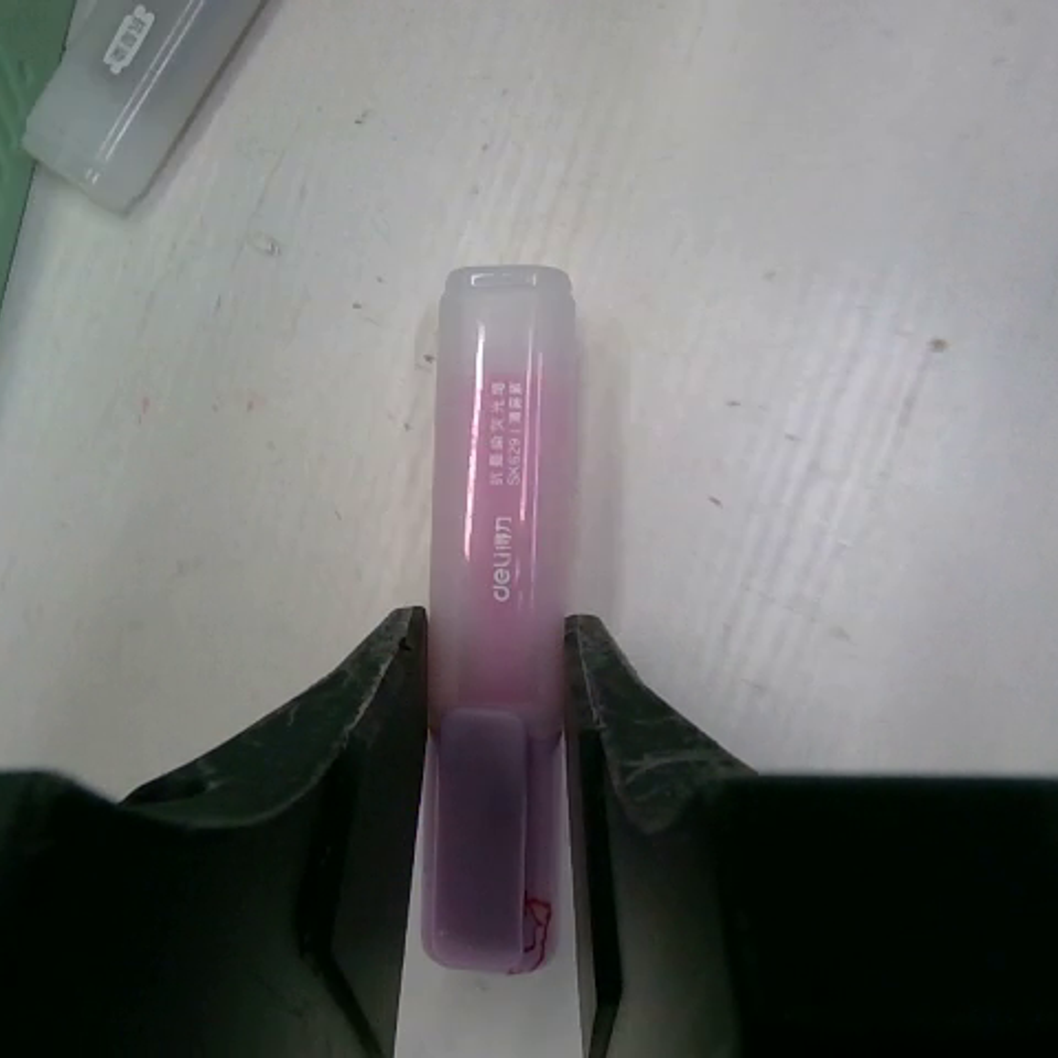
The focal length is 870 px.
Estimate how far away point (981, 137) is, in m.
0.16
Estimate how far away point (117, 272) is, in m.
0.17
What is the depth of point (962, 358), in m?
0.16
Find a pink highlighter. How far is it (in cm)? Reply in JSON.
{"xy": [499, 441], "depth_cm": 13.8}
